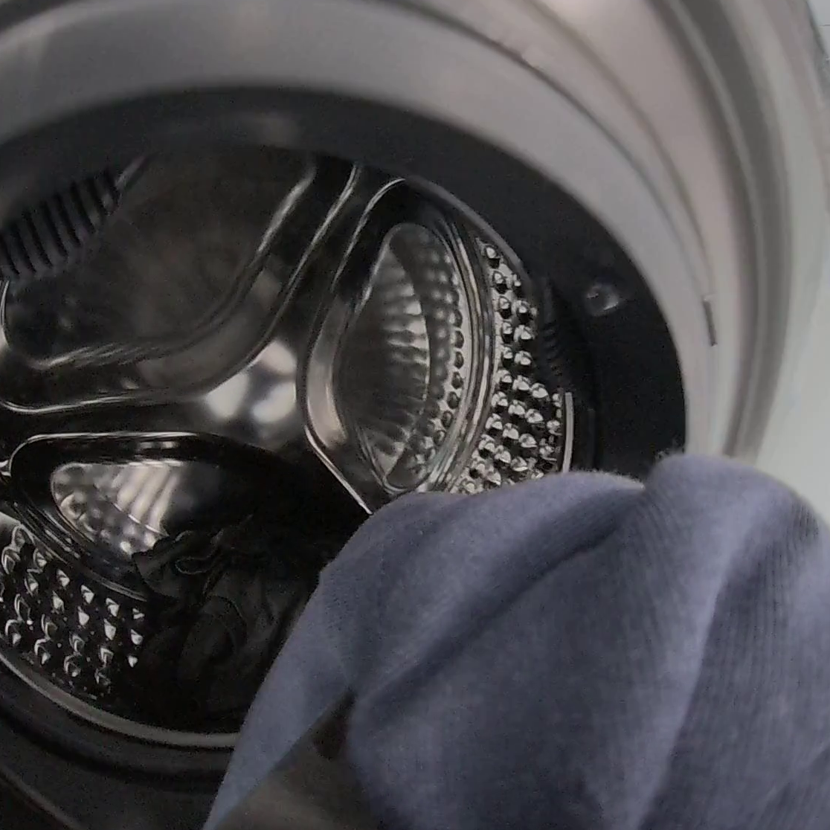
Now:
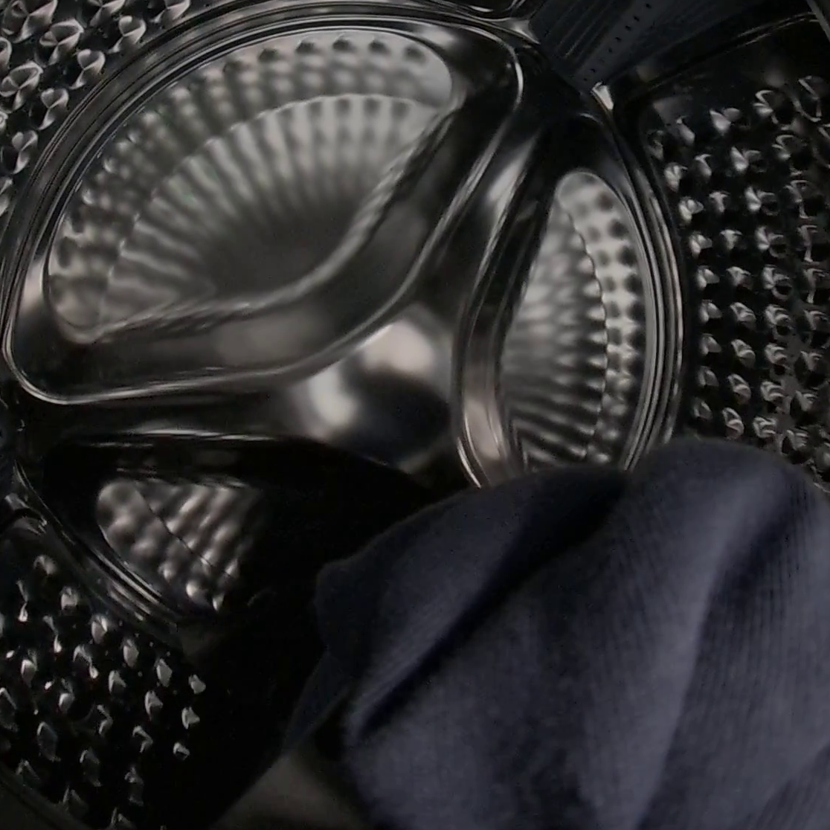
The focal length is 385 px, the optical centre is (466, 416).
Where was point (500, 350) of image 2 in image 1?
[337, 363]
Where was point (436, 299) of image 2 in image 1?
[291, 332]
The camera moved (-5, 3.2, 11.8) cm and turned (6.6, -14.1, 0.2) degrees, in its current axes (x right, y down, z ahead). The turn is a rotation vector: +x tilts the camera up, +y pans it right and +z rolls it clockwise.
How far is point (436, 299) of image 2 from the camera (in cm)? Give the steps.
Match in image 1: (291, 332)
Lens distortion: too large to triangulate
Depth by eye ≈ 19.8 cm
